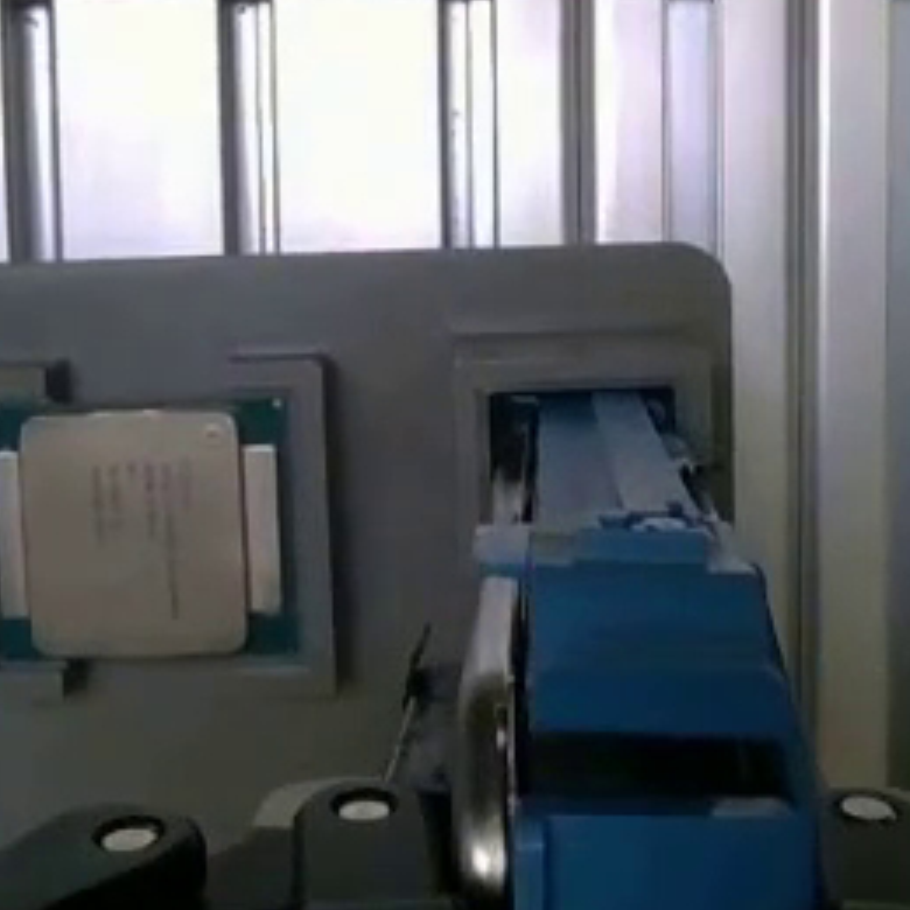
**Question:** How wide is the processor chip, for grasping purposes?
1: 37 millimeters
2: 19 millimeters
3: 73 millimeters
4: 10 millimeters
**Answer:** 1

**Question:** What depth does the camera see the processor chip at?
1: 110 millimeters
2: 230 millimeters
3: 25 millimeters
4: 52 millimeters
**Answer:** 2

